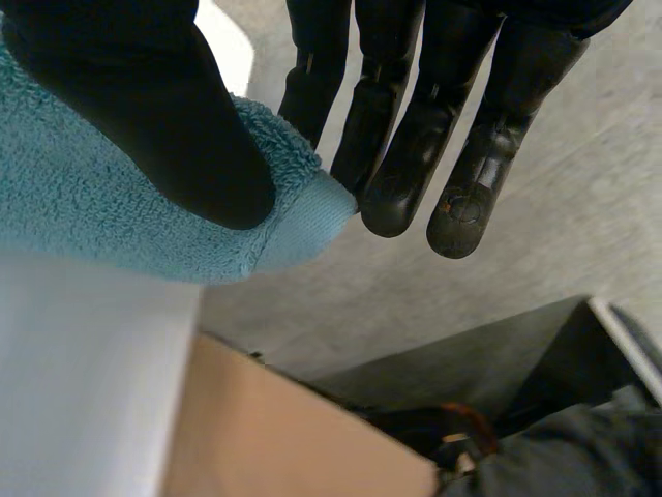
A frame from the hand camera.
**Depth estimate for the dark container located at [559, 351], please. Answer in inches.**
roughly 42.8 inches

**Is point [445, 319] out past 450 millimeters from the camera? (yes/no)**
yes

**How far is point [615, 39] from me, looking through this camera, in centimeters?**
roughly 60.8 centimeters

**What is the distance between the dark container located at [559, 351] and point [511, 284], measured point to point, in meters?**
roughly 0.307 meters

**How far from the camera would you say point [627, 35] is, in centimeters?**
roughly 60.4 centimeters

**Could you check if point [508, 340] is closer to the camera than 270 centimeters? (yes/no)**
yes

